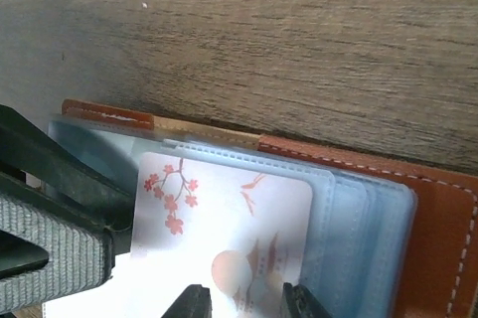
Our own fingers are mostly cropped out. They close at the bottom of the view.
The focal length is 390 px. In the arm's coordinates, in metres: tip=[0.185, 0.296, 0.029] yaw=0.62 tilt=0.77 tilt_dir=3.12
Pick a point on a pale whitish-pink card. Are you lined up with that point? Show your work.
Pale whitish-pink card: at (219, 228)
Where the gripper would land if lowered vertically: (265, 299)
Offset right in the picture ~ -0.014 m
Offset up in the picture ~ 0.018 m
Picture right, in the arm's axes = (cos(yaw), sin(yaw)) = (cos(0.62), sin(0.62)) = (0.814, 0.581)
Picture up, in the arm's axes = (-sin(yaw), cos(yaw)) = (-0.581, 0.814)
Move = offset right * picture right + offset up * picture up = -0.014 * (0.814, 0.581) + 0.018 * (-0.581, 0.814) = (-0.022, 0.007) m
Target = tip + move = (0.185, 0.296) + (-0.022, 0.007) = (0.163, 0.303) m
Distance to move = sqrt((-0.022)**2 + 0.007**2) = 0.023 m
Lined up (within 0.02 m)? 0.023 >= 0.02, so no
